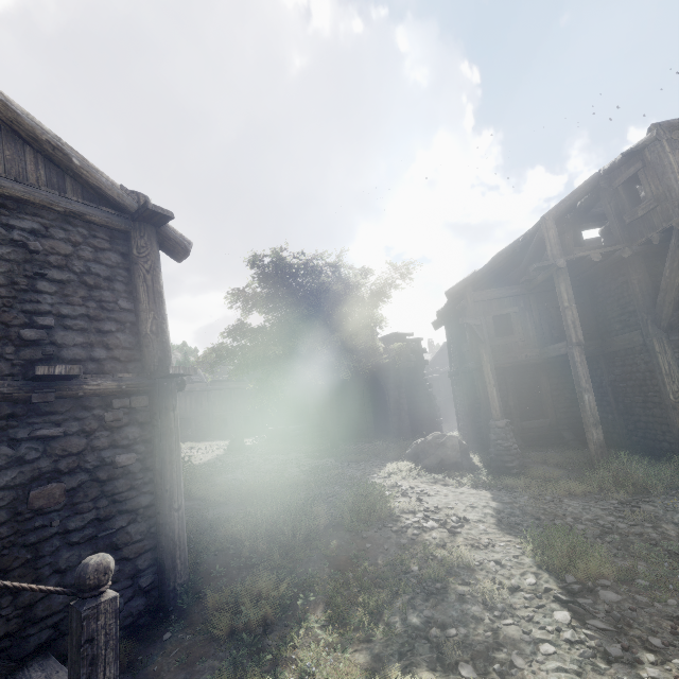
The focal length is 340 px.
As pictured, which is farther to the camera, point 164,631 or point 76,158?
point 76,158

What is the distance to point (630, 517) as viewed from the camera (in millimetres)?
6730

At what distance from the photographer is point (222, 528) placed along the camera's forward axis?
717 centimetres

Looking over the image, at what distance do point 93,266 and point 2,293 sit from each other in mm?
1248

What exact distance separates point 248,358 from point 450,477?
978 centimetres

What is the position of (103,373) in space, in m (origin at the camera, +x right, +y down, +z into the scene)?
(-3.65, 0.53, 5.25)

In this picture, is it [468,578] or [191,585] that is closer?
[468,578]

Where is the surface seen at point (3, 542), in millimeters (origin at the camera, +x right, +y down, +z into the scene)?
(-3952, 2391, 3996)

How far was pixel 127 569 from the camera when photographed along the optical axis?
197 inches

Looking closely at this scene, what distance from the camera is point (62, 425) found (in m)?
4.68

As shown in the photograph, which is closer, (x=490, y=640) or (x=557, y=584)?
(x=490, y=640)

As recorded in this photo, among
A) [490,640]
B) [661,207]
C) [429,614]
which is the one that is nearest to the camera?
[490,640]

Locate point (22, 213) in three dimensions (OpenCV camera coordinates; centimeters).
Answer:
(-461, -183, 494)

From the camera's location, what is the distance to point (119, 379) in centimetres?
534

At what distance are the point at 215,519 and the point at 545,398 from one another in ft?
46.4

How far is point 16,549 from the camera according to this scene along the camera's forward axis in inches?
160

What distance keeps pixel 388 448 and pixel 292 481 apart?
583 centimetres

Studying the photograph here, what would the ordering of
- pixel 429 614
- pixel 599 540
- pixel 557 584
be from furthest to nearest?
pixel 599 540
pixel 557 584
pixel 429 614

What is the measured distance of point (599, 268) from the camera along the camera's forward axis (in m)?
12.1

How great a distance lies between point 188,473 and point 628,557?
39.2ft

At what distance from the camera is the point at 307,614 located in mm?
4781

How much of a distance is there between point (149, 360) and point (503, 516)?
25.2 feet

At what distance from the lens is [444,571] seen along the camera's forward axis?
5266 mm
